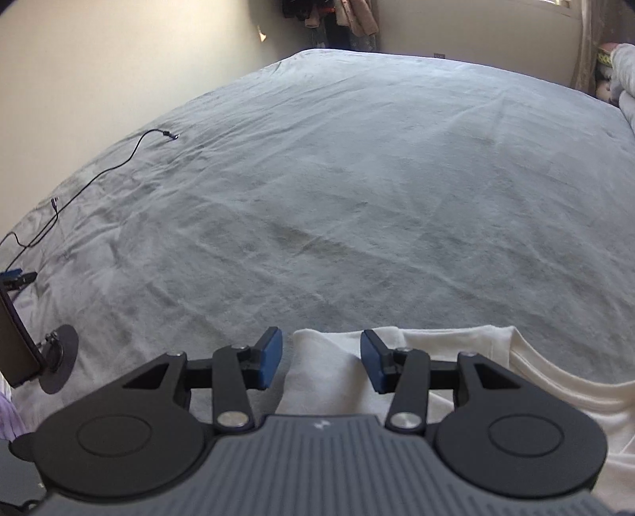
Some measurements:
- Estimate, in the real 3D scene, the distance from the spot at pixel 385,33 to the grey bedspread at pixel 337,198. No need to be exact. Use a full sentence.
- The Euclidean distance from the spot at pixel 385,33 to the grey bedspread at pixel 337,198 measures 224 cm.
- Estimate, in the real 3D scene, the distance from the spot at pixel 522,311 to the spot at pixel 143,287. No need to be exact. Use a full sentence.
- The Euclidean distance from the spot at pixel 522,311 to the spot at pixel 143,287 measures 34 cm.
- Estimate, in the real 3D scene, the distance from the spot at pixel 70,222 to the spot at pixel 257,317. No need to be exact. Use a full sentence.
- The Euclidean distance from the spot at pixel 70,222 to the spot at pixel 257,317 measures 51 cm.
